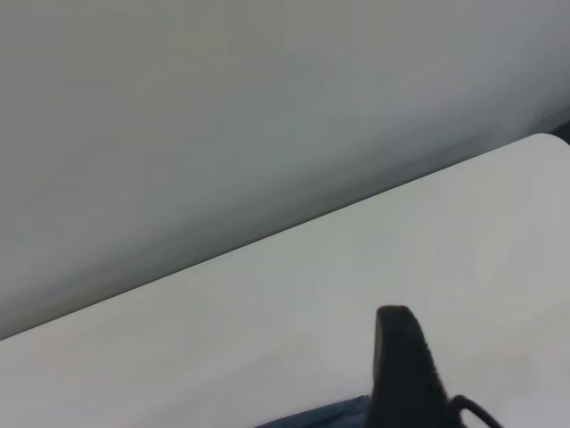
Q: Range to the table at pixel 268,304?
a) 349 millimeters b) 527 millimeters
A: b
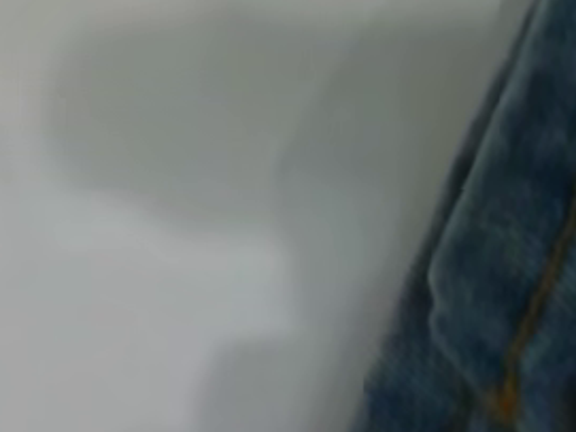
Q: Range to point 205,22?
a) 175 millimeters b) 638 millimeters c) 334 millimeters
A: a
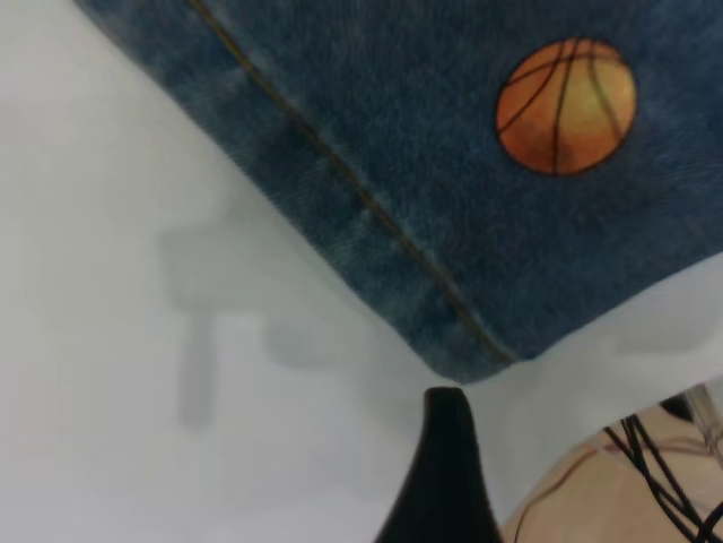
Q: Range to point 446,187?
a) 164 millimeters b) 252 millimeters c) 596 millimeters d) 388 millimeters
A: a
